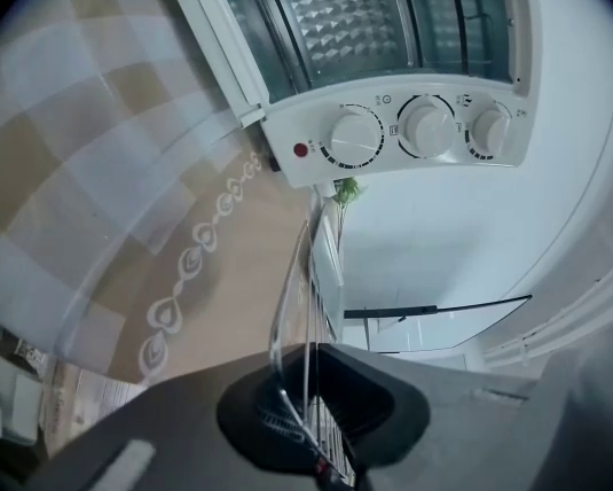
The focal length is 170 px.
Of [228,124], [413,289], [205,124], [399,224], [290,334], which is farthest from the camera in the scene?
[413,289]

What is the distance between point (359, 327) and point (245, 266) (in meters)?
1.951

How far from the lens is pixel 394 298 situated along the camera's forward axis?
1180 mm

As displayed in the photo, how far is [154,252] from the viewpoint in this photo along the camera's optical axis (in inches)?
2.58

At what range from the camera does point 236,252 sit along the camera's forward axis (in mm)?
122

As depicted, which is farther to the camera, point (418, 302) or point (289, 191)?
point (418, 302)

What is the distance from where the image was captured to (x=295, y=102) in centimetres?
11.5

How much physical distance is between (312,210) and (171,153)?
0.863ft

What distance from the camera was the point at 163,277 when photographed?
6.9cm

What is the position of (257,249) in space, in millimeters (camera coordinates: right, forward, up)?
(-43, 148, -3)

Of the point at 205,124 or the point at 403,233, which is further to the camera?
the point at 403,233

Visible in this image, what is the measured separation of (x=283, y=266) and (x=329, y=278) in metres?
0.227

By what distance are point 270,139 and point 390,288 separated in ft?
3.845

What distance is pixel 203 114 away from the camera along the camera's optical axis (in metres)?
0.095

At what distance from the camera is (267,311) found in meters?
0.149

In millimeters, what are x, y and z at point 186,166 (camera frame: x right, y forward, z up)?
(-70, 85, 46)

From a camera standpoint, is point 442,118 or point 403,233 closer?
point 442,118

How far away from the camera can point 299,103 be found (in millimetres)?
114

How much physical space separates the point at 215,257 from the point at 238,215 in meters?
0.041

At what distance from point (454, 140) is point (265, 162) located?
18.0 centimetres

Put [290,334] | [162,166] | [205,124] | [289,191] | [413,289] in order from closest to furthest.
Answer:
[162,166]
[205,124]
[290,334]
[289,191]
[413,289]

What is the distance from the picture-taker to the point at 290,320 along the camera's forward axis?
188mm

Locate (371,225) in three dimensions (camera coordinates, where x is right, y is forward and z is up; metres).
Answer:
(0.275, 0.698, 0.087)
